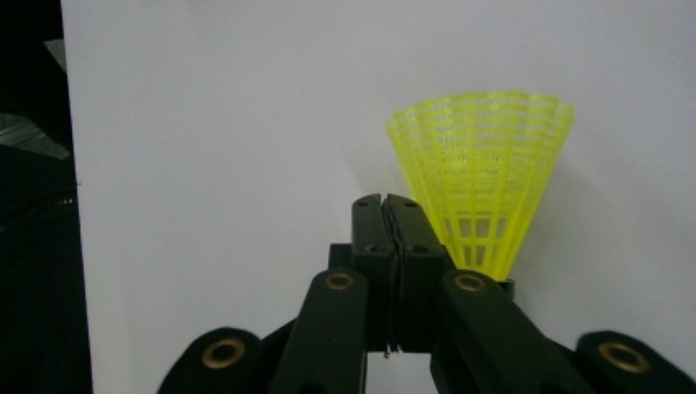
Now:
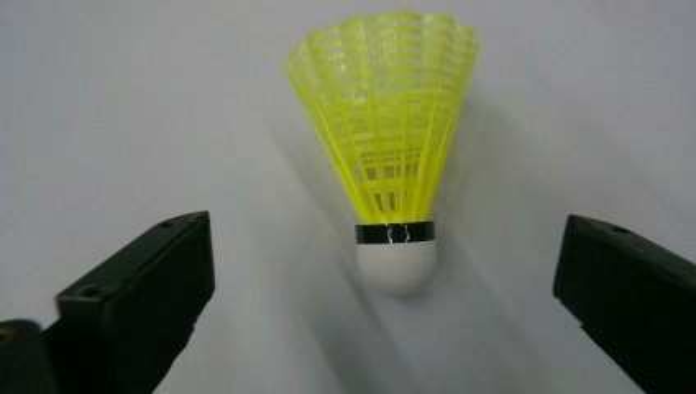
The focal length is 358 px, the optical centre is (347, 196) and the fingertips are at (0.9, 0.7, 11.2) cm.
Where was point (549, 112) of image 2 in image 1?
[631, 182]
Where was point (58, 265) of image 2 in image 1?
[153, 271]
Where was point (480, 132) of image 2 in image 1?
[560, 195]
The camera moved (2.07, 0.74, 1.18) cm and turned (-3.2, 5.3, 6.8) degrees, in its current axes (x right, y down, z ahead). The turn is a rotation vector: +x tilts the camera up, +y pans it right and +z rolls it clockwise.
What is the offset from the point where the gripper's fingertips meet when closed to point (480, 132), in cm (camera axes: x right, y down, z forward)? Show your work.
Same point in image 1: (560, 195)
Lens distortion: small
Without the rotation = (560, 195) rotated by (3.2, -5.3, -6.8) degrees = (515, 153)
Shift in x = 515 − 480 = 35 px
Pixels from centre = 515 − 347 = 168 px
Depth = (focal length × move right − pixels from centre × move ahead) / shift = (358 × 2.07 − 168 × 1.18) / 35 = (741.06 − 198.24) / 35 = 542.82 / 35 = 15.5 cm
Right of the camera = (x − centre x) × depth / focal length = (480 − 347) × 15.5 / 358 = 5.8 cm
Down from the camera = (y − centre y) × depth / focal length = (132 − 196) × 15.5 / 358 = -2.8 cm
Offset = (right, down, depth) − fingertips = (5.8, -2.8, 15.5) − (0.9, 0.7, 11.2) = (4.9, -3.5, 4.3) cm
Between the fingers? no
